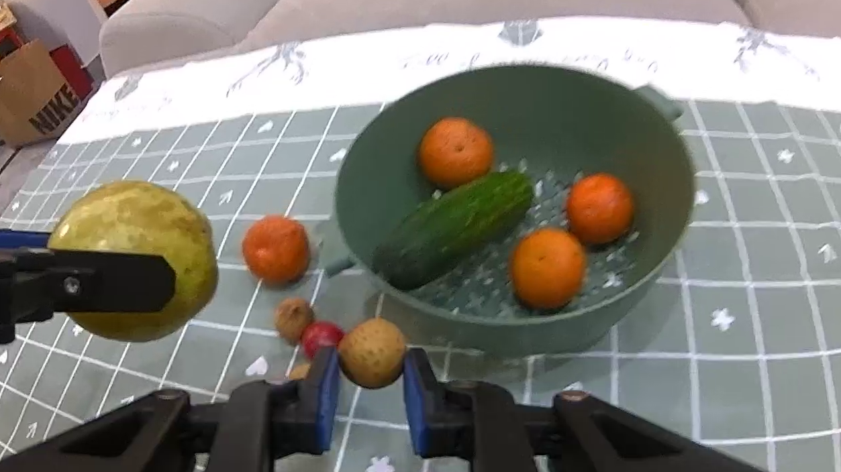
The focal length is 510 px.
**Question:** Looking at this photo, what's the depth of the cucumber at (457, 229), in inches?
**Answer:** 9.8 in

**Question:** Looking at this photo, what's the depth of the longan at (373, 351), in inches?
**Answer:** 5.6 in

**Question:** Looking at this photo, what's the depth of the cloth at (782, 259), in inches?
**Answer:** 9.7 in

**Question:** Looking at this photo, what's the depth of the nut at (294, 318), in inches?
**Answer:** 11.9 in

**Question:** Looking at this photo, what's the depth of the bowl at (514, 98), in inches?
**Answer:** 12.8 in

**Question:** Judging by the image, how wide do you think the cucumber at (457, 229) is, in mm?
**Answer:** 35 mm

